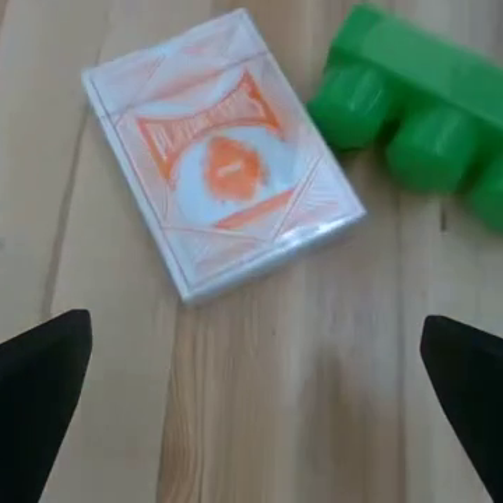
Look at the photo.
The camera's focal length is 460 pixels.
Prompt: To bring the card deck located at (218,168) into the middle of the view after focusing on the long green brick located at (481,161), should I tell the operator to pan left or right?
Response: left

Prompt: If this photo were rotated 180 degrees, would the long green brick located at (481,161) end up left of centre?
Response: yes

